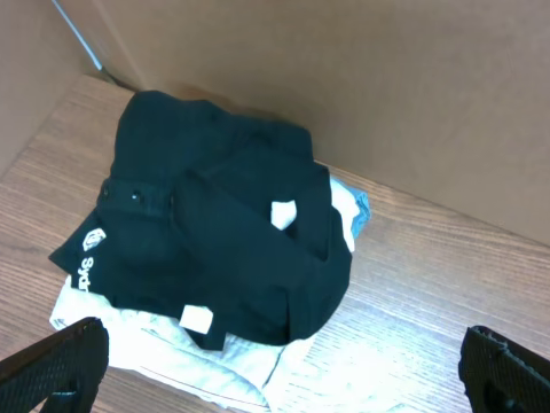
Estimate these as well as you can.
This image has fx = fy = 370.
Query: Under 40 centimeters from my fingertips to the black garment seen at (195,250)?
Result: Yep
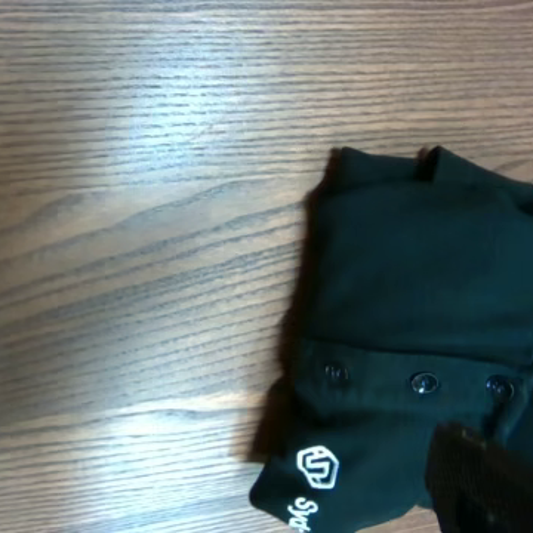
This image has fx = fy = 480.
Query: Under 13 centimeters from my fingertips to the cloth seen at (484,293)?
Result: Nope
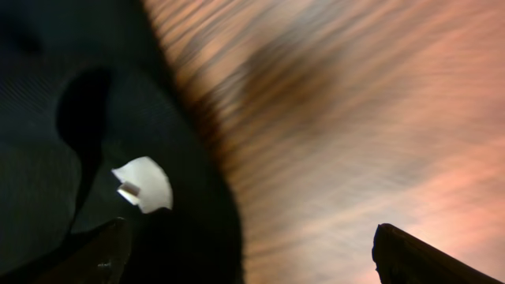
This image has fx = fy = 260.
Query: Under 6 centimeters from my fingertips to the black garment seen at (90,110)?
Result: Nope
